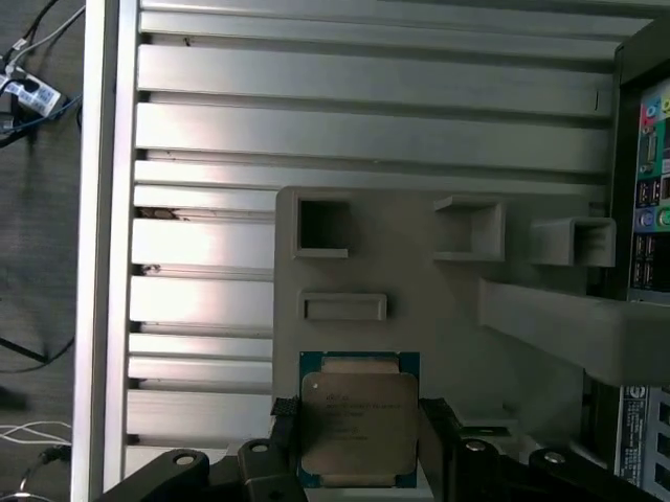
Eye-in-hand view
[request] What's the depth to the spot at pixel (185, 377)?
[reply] 28.7 centimetres
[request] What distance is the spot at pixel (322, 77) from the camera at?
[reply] 28.3 centimetres
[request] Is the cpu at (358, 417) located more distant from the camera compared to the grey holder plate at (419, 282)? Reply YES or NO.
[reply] NO
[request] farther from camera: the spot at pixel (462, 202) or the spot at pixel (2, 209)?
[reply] The spot at pixel (2, 209)
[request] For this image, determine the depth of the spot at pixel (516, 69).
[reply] 28.7 centimetres
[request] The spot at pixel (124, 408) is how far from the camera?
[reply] 28.5 centimetres
